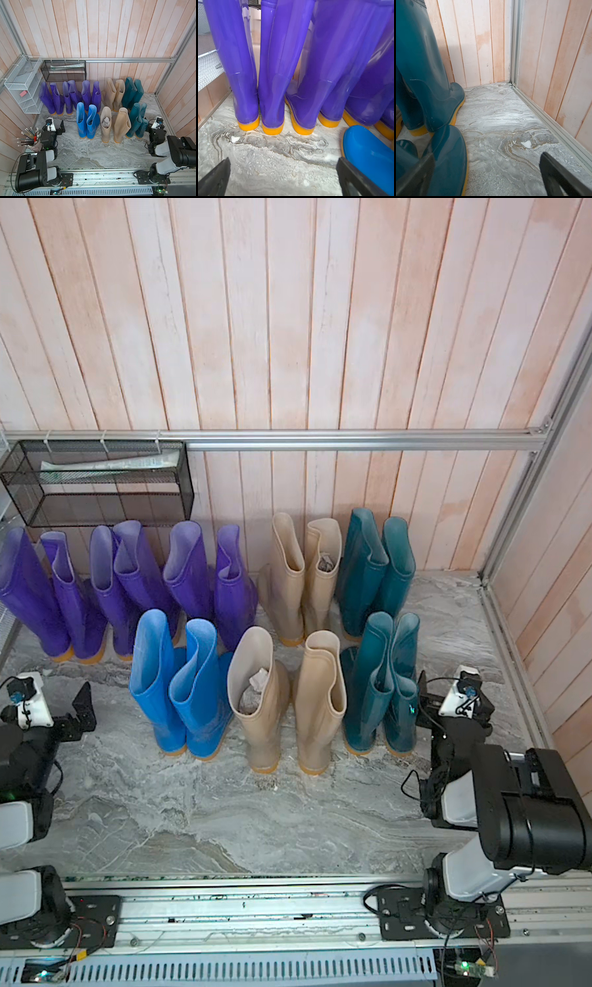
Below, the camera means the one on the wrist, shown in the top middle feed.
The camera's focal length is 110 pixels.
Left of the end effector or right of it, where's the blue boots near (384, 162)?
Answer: right
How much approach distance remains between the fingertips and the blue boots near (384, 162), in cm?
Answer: 6.6
